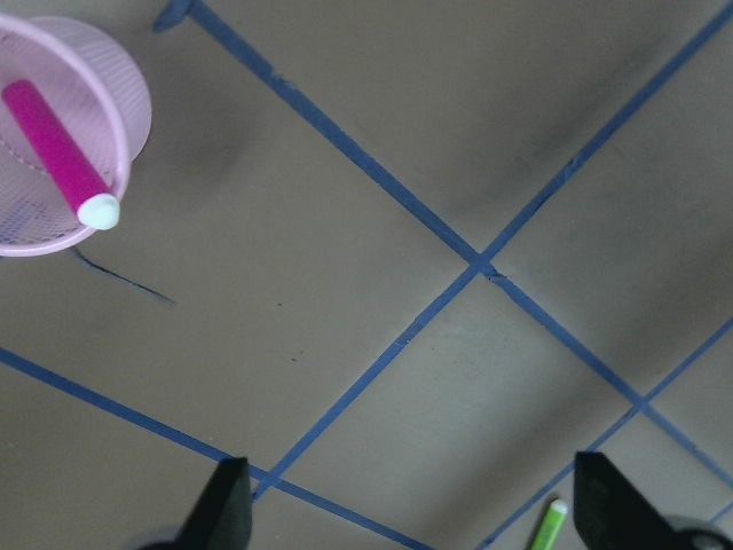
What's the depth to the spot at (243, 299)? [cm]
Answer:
35.4cm
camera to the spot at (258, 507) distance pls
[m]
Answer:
0.439m
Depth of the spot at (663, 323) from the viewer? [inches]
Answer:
17.7in
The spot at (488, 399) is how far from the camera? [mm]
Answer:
443mm
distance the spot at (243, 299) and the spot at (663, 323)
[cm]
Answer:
34.7cm
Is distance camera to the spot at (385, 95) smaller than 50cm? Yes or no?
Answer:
yes
